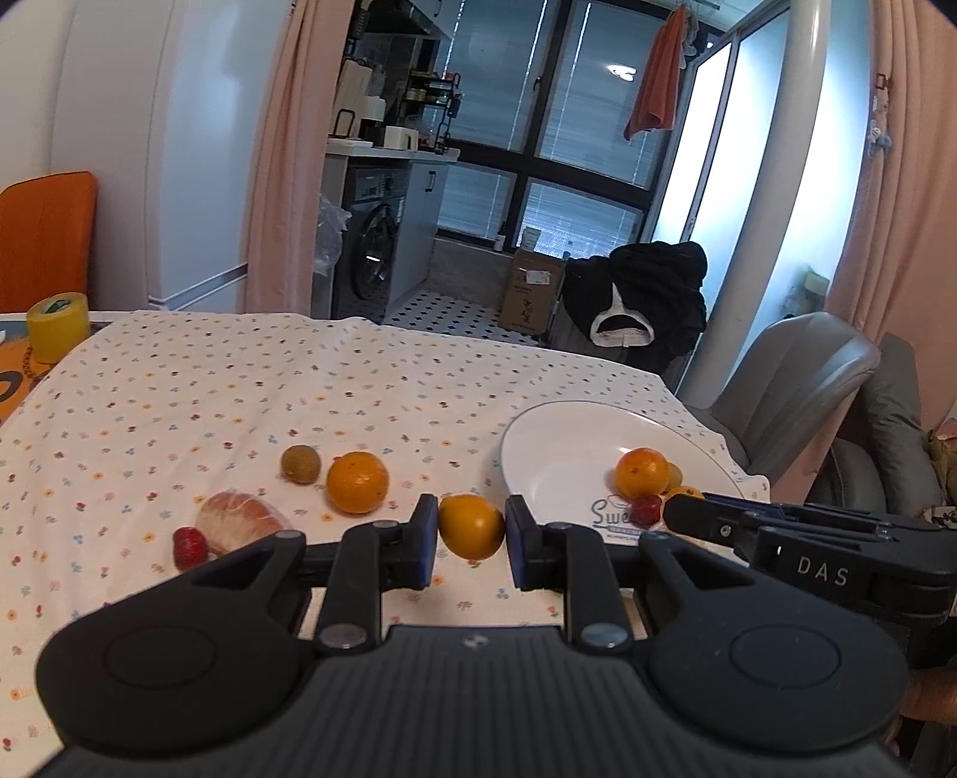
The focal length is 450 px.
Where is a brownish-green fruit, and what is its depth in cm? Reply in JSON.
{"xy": [301, 464], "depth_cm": 27.5}
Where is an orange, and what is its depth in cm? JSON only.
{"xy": [357, 482], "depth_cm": 26.2}
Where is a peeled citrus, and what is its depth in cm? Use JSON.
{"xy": [240, 527], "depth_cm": 22.0}
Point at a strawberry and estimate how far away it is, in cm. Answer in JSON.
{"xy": [190, 548], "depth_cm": 19.3}
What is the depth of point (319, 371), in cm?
40.0
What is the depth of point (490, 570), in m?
0.256
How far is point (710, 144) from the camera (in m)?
1.497
